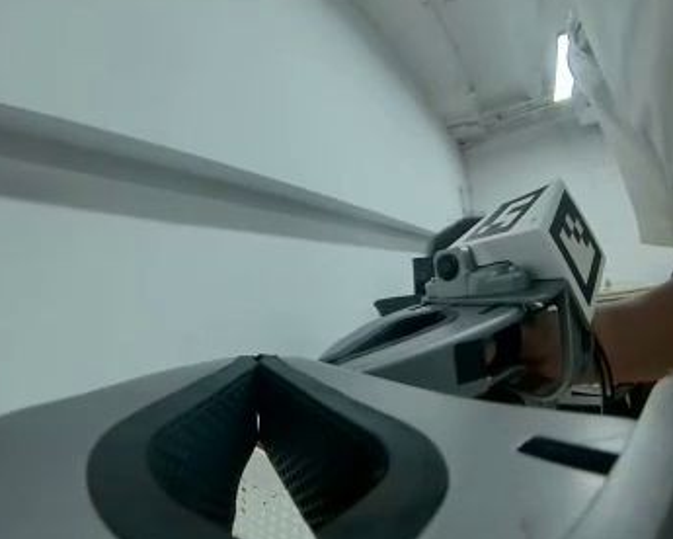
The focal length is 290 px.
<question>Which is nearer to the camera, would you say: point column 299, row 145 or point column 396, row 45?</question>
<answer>Point column 299, row 145</answer>
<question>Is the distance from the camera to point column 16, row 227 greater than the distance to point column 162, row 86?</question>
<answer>No</answer>
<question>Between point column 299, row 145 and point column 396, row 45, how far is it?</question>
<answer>~2.190 m</answer>
